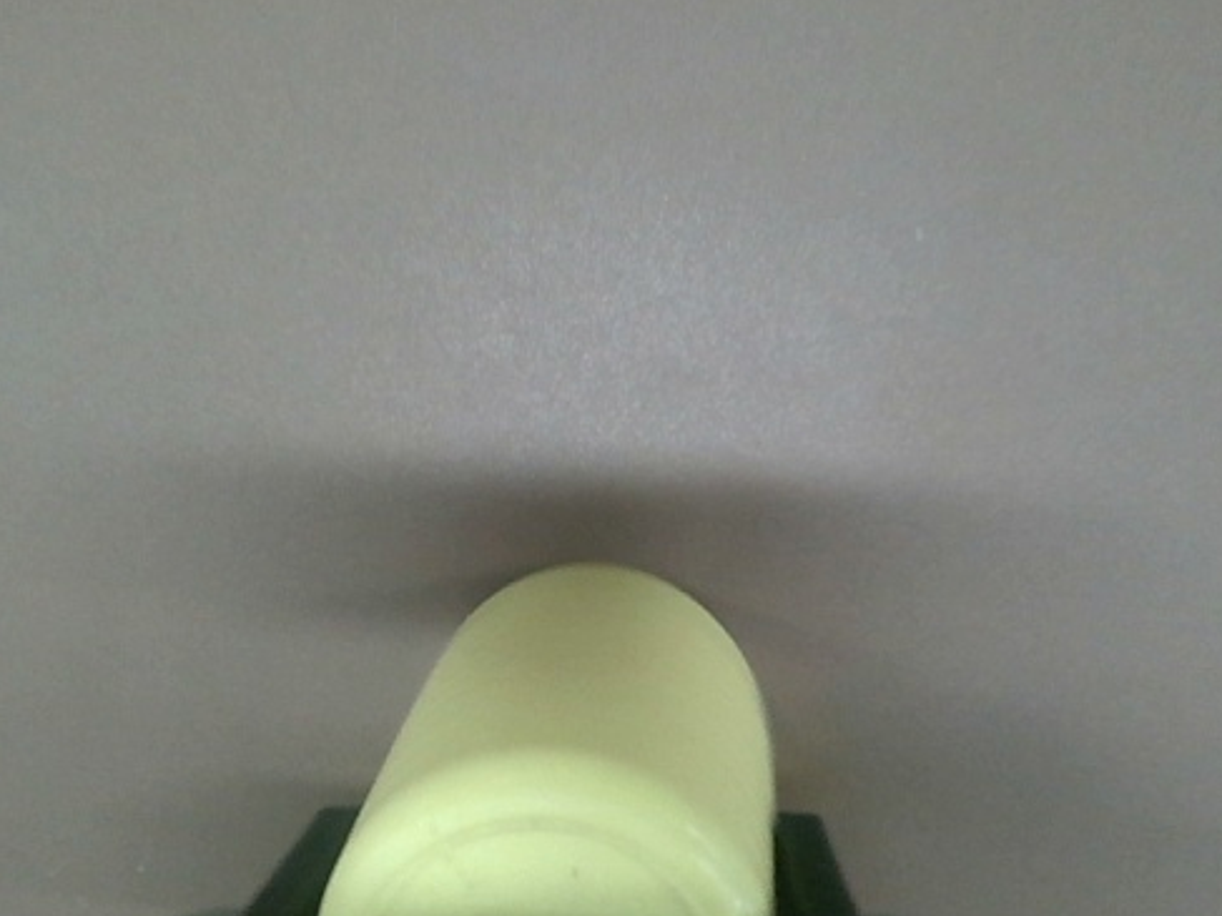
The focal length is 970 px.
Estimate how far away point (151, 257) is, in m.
0.190
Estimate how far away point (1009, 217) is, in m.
0.187
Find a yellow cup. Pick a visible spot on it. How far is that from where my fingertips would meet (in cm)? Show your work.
Where the fingertips would meet: pixel (577, 859), depth ≈ 16.4 cm
Yellow cup: pixel (548, 914), depth ≈ 11.6 cm
Forward = object depth − fingertip depth = 11.6 − 16.4 = -4.8 cm
Right of the fingertips ≈ 0.0 cm
Down from the fingertips ≈ -1.1 cm
Straight-line distance = √(forward² + right² + down²) = √((-4.8)² + 0.0² + (-1.1)²) = 4.9 cm
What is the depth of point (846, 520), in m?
0.191
